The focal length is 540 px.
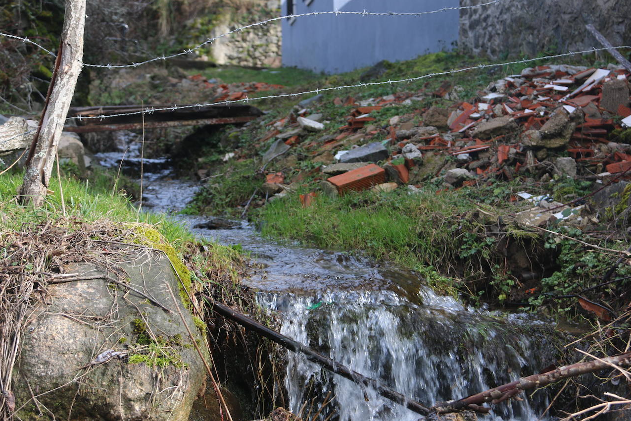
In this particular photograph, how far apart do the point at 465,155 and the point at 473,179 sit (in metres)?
0.50

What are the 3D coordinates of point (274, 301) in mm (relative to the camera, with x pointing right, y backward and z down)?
(-289, -3795, 643)

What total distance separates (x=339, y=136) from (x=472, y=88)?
2.14 metres

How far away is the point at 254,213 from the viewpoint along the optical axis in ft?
21.7

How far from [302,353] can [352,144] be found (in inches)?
188

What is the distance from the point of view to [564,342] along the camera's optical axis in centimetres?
384

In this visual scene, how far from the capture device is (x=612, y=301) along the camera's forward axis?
12.9 feet

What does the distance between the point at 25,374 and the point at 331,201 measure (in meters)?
4.04

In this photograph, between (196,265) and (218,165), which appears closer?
(196,265)

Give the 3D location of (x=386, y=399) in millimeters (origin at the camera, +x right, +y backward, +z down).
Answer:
(455, -3476, 1216)

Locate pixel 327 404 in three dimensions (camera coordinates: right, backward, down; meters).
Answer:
(0.08, -3.52, 1.27)

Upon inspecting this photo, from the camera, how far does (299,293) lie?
3918 mm

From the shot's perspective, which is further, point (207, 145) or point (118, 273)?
point (207, 145)

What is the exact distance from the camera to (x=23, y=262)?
2762 millimetres

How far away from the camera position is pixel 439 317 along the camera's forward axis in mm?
3971

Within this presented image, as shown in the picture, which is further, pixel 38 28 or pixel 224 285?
pixel 38 28

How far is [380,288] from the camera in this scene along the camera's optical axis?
13.7 feet

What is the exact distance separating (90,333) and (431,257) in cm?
313

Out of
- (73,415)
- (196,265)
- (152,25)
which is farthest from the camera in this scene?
(152,25)

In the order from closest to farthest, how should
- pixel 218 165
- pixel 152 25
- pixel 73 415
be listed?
pixel 73 415
pixel 218 165
pixel 152 25

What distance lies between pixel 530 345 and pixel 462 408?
139 centimetres

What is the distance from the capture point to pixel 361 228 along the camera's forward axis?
17.3ft

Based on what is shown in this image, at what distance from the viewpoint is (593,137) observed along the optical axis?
19.6 ft
